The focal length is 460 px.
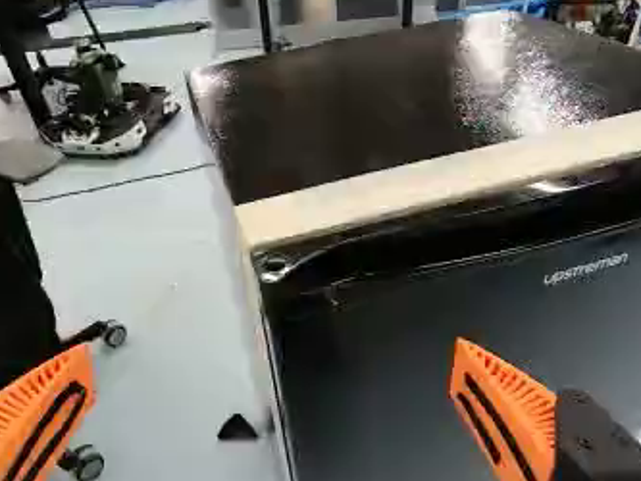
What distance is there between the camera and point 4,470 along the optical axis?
0.112 m

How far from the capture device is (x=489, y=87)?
0.460m

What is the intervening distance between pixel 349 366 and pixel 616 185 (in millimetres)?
220

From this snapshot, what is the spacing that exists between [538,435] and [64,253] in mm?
1706

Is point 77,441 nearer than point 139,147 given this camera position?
Yes

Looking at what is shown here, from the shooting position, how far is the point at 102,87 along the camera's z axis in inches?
82.59

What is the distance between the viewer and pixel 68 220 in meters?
1.692

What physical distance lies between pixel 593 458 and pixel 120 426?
1.108m

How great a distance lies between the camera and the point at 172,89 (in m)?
2.768

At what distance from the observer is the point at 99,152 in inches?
79.72

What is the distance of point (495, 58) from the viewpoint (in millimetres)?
518

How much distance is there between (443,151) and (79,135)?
2.128 metres

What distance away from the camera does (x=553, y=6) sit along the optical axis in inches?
97.98

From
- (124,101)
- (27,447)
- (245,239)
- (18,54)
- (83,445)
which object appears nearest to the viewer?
(27,447)

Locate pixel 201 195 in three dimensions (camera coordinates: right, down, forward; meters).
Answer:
(-0.478, -0.177, 1.798)

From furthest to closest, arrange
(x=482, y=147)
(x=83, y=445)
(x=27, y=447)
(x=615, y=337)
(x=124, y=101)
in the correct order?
(x=124, y=101)
(x=83, y=445)
(x=615, y=337)
(x=482, y=147)
(x=27, y=447)

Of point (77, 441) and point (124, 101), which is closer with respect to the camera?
point (77, 441)

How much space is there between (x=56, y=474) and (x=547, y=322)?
102.5 cm

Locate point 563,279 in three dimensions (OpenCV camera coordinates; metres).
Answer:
(0.175, 0.030, 0.352)

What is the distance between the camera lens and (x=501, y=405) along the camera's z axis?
0.476 ft

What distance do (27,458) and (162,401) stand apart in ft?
3.400

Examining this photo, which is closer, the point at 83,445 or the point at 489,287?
the point at 489,287

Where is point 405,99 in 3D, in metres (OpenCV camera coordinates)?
(0.079, -0.133, 0.452)
